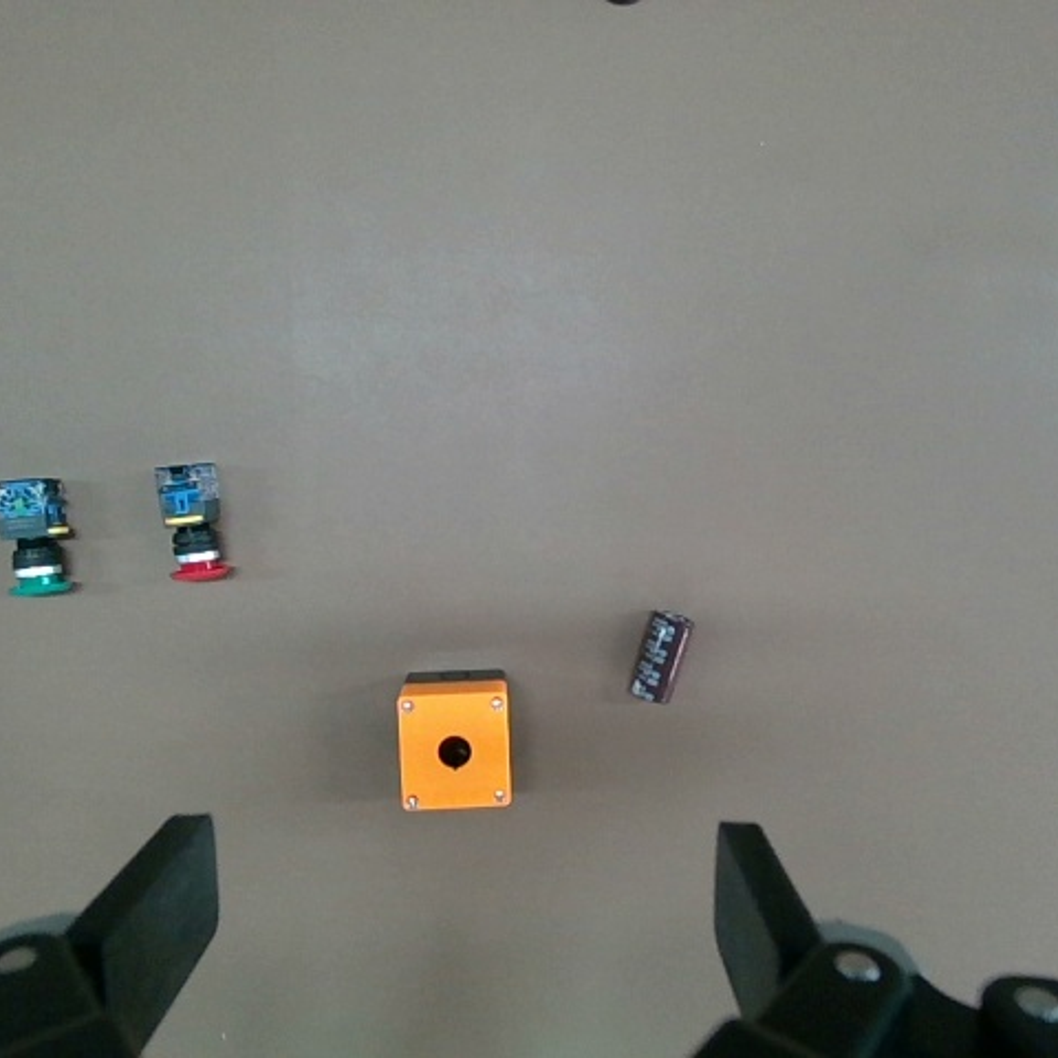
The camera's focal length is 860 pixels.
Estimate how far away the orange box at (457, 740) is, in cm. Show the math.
True size ≈ 7.1 cm
Endpoints: (399, 743), (506, 738)
Size in pixels = √((506 − 399)² + (743 − 738)²) = 107 px
Distance = focal length × true size / size in pixels = 860 × 7.1 / 107 = 57.1 cm
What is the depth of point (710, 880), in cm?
64.8
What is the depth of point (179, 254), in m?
0.580
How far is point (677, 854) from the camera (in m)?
0.645
